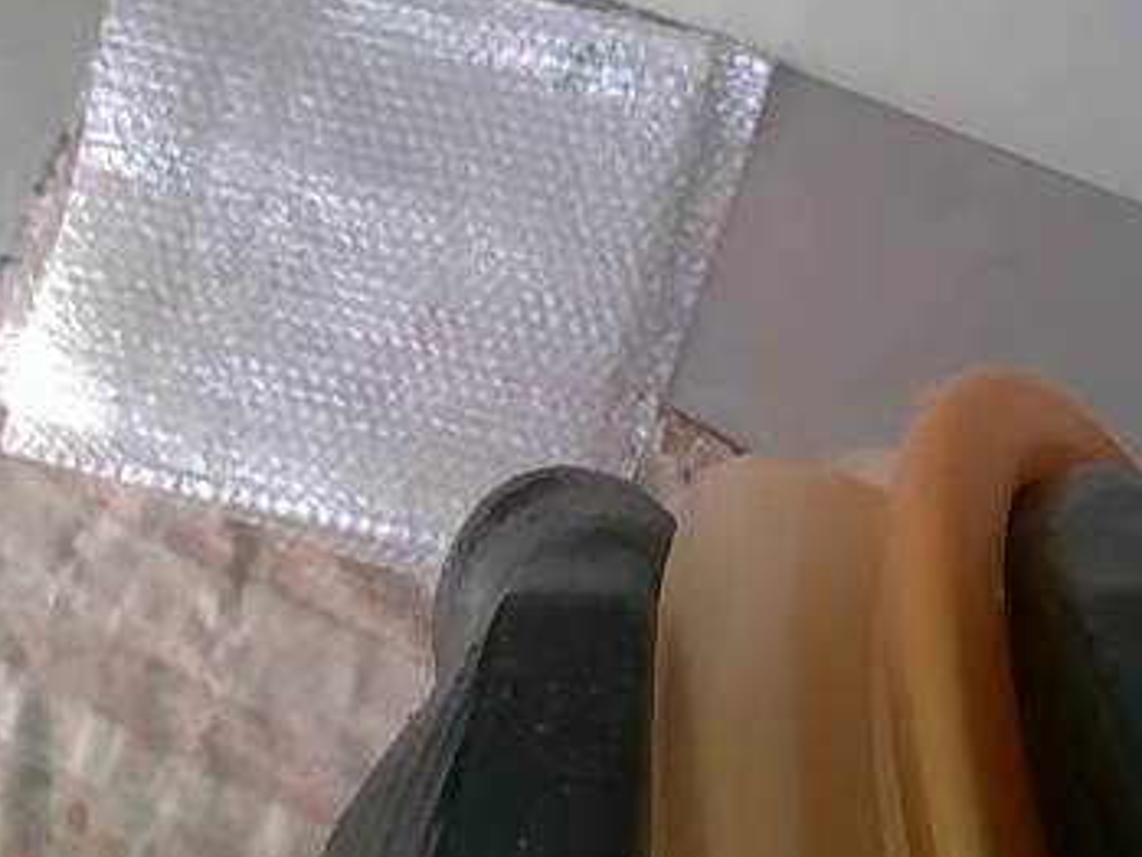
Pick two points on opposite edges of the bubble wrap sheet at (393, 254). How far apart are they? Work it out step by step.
Physical size ≈ 31.0 cm
Endpoints: (78, 158), (678, 342)
Apparent size = √((678 − 78)² + (342 − 158)²) = 628 px
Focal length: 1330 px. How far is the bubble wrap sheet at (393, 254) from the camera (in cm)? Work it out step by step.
Depth = focal length × physical size / apparent size = 1330 × 31.0 / 628 = 65.7 cm
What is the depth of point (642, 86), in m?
0.63
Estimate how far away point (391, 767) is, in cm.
7.2
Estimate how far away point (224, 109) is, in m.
0.64
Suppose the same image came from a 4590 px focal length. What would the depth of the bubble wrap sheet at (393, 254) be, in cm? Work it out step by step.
Depth = focal length × physical size / apparent size = 4590 × 31.0 / 628 = 226.6 cm
